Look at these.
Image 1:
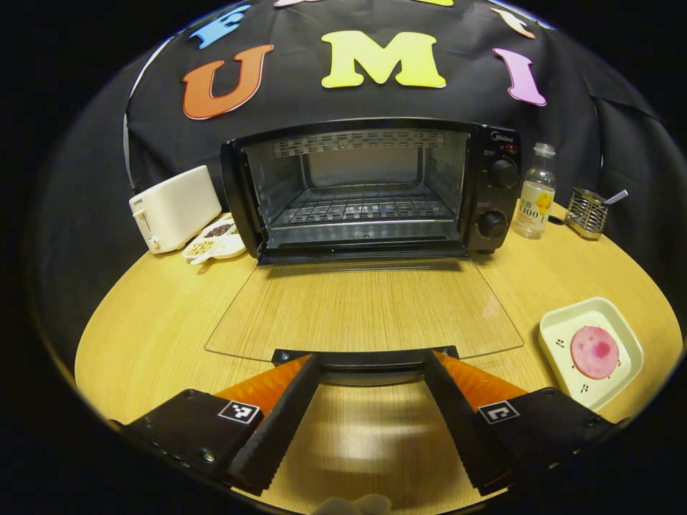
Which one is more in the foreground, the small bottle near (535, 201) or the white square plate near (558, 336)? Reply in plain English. Looks like the white square plate.
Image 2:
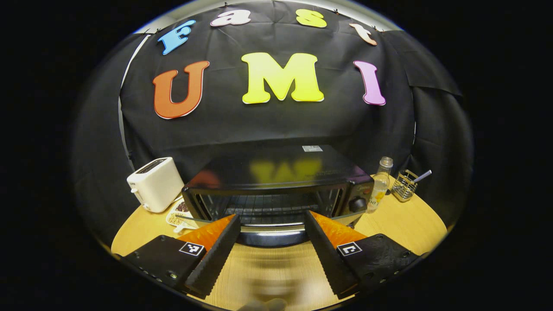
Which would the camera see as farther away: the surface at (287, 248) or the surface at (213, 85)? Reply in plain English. The surface at (213, 85).
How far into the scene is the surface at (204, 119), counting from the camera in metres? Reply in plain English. It's about 0.474 m away.
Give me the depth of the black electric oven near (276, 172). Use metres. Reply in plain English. Estimated at 0.221 m.
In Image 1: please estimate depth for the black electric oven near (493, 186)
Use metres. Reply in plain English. Roughly 0.193 m.
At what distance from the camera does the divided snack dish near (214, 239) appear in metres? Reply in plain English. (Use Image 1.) Roughly 0.378 m.
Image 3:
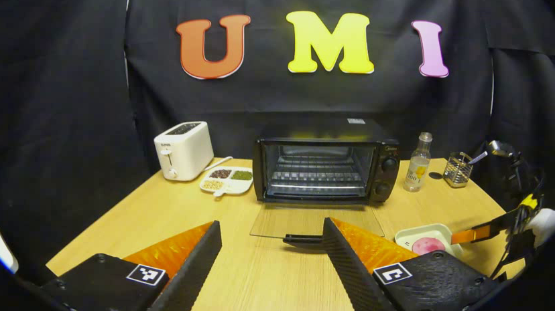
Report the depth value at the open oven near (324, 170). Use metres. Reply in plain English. Looks like 0.572 m.
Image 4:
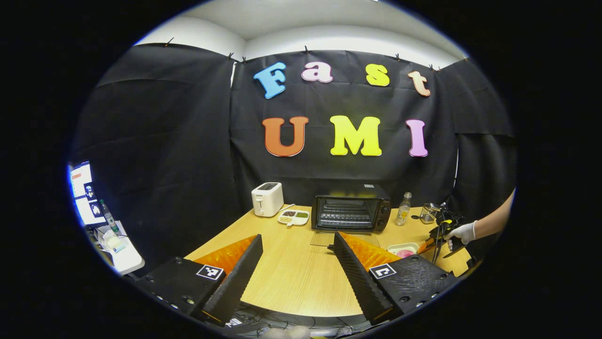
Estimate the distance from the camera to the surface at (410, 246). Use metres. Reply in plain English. 0.388 m or so.
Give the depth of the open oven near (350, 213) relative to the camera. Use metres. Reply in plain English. Somewhere near 0.660 m.
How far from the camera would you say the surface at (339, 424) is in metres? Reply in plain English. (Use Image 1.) It's 0.120 m away.
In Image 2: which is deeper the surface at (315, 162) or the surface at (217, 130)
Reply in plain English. The surface at (217, 130) is farther.
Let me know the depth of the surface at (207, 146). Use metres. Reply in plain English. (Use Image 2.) 0.500 m.
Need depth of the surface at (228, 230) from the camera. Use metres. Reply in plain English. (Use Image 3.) Its depth is about 0.426 m.
